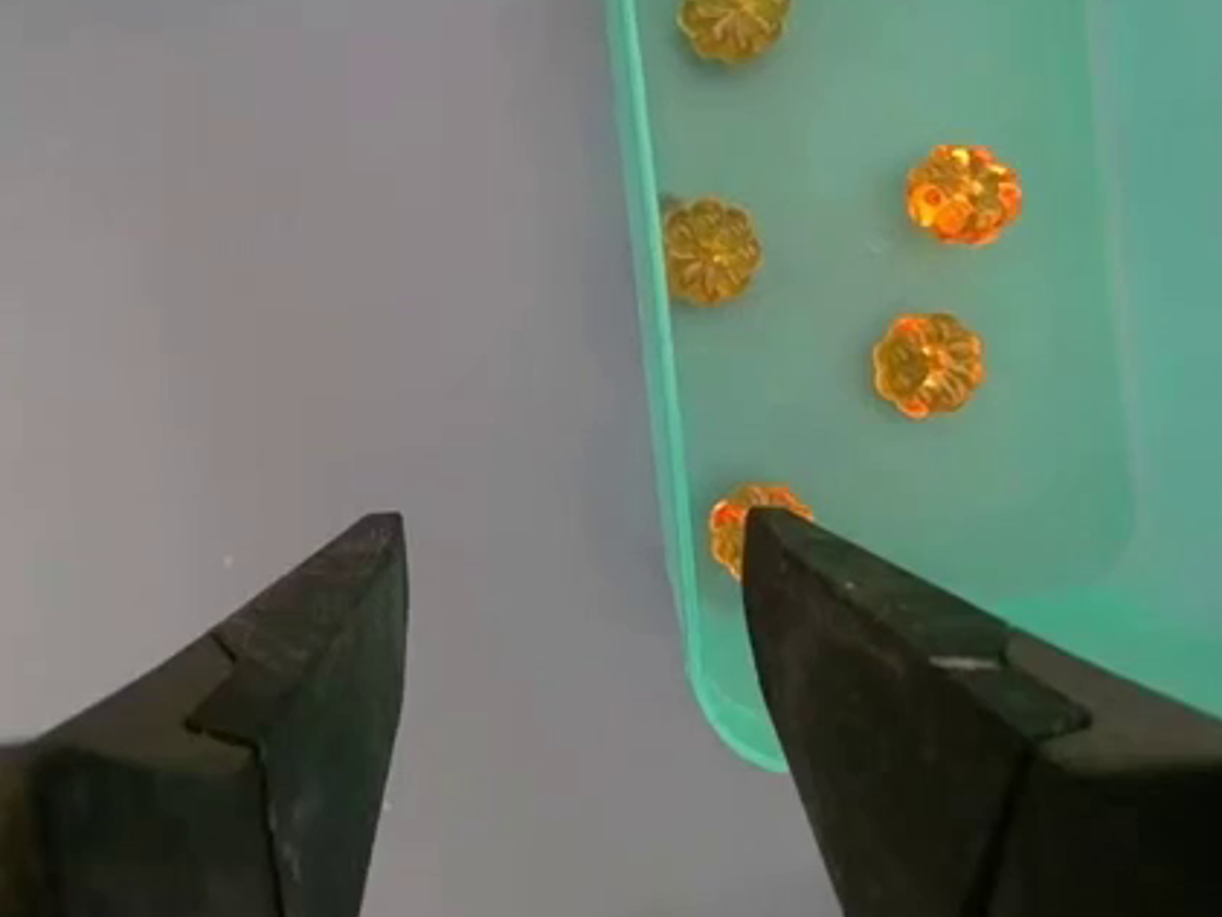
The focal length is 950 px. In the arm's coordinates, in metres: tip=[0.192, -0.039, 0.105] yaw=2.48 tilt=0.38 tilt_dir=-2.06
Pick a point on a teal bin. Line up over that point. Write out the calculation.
Teal bin: at (1147, 36)
Spot straight below the gripper: (564, 497)
Offset right in the image ≈ 0.127 m
Offset up in the image ≈ 0.102 m
Image right, in the arm's axes = (cos(yaw), sin(yaw)) = (cos(2.48), sin(2.48)) = (-0.789, 0.614)
Image up, in the arm's axes = (-sin(yaw), cos(yaw)) = (-0.614, -0.789)
Move = offset right × image right + offset up × image up = 0.127 × (-0.789, 0.614) + 0.102 × (-0.614, -0.789) = (-0.163, -0.002) m
New position = tip + move = (0.192, -0.039) + (-0.163, -0.002) = (0.029, -0.041) m
Distance to move = √((-0.163)² + (-0.002)²) = 0.163 m
Lined up before the move (within 0.02 m)? 0.163 ≥ 0.02, so no
